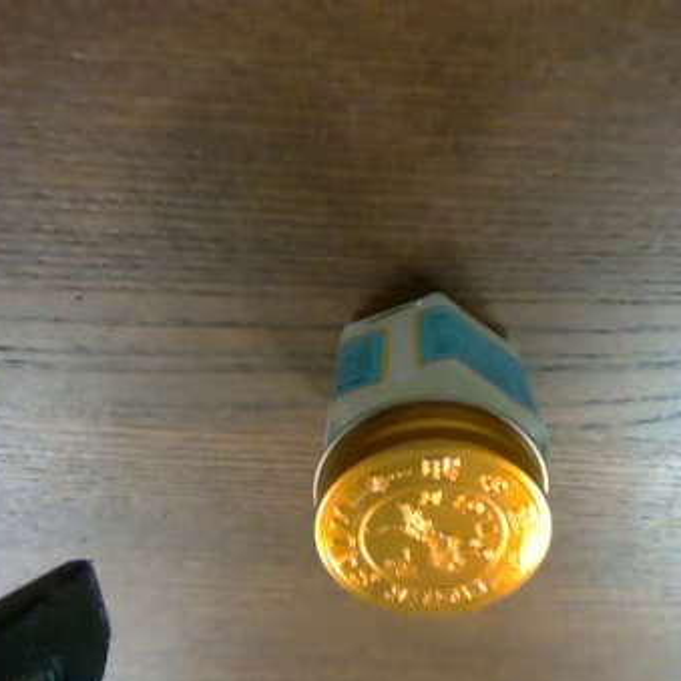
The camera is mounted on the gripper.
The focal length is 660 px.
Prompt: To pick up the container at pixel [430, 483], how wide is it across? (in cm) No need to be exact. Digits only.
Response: 4

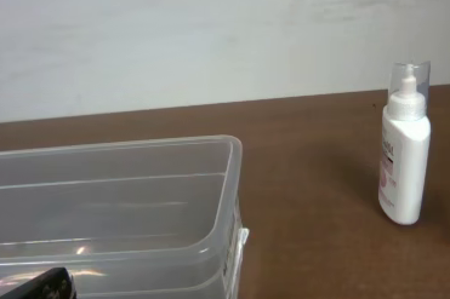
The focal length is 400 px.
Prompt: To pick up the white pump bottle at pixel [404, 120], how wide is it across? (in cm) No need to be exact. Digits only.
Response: 4

